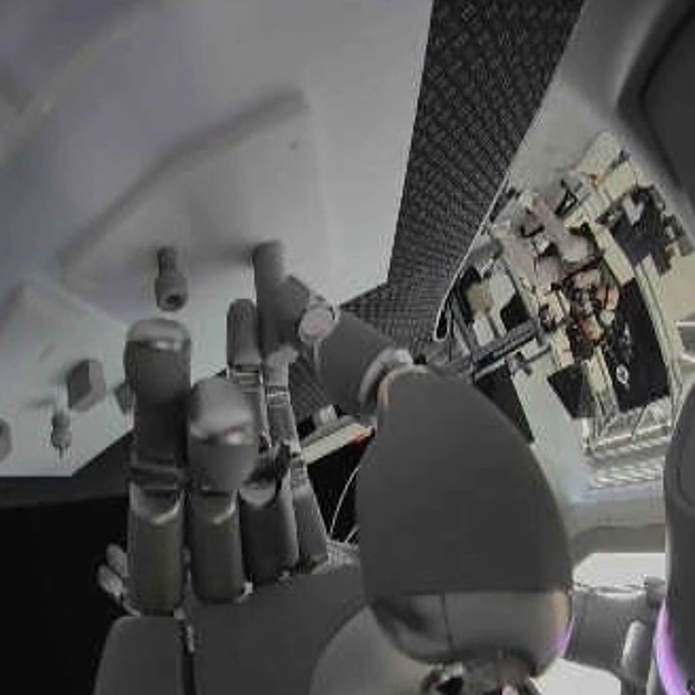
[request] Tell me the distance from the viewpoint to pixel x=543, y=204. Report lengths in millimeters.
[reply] I'd say 1847 mm.
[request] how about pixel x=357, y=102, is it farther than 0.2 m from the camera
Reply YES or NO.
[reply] NO
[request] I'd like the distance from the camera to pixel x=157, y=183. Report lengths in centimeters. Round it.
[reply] Estimated at 8 cm.
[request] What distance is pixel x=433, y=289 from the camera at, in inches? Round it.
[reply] Somewhere near 13 in.
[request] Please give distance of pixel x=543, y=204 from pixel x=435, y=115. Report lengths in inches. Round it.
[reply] About 95 in.
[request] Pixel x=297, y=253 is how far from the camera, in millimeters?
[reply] Somewhere near 159 mm.
